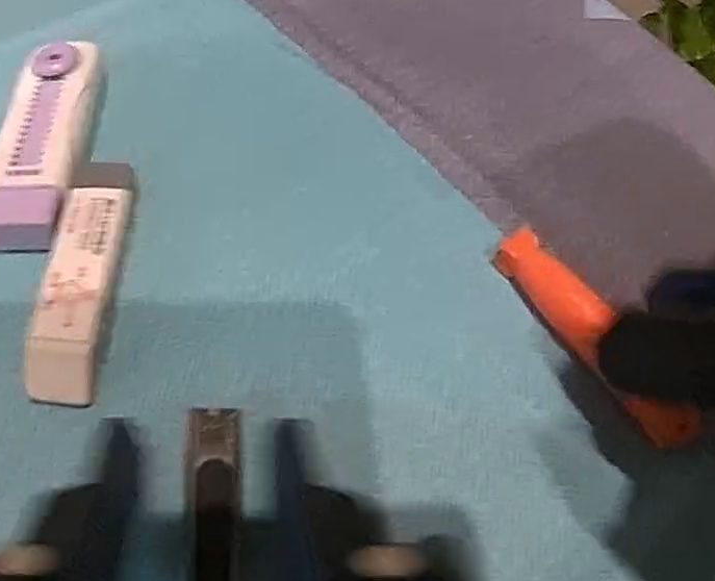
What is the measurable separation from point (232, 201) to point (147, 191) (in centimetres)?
2.4

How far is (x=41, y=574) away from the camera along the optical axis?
0.228 feet

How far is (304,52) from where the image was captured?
0.20 meters

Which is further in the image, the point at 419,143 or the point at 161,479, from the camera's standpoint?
the point at 419,143

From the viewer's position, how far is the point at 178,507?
119 millimetres

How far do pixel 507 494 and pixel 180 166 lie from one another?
0.12 m

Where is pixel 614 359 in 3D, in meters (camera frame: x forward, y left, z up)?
(0.126, -0.055, -0.014)

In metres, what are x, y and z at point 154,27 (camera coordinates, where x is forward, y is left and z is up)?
(0.206, 0.069, 0.094)

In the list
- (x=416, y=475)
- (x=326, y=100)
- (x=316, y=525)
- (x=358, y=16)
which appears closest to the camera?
(x=316, y=525)

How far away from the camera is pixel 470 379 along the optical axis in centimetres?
14.4

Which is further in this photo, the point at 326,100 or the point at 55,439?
the point at 326,100

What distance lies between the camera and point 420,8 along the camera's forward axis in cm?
23.0

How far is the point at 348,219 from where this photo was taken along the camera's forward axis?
0.17 m

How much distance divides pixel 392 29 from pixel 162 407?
0.523 ft

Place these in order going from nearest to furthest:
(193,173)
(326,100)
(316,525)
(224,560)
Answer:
(316,525)
(224,560)
(193,173)
(326,100)

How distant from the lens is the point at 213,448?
0.399 feet

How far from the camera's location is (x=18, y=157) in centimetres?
14.7

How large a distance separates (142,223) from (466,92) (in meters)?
0.11

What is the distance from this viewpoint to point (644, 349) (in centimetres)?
11.9

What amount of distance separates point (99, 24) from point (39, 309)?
0.426 ft

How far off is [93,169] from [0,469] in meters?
0.08

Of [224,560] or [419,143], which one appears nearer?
[224,560]

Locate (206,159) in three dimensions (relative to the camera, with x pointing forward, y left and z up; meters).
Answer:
(0.171, 0.041, 0.037)
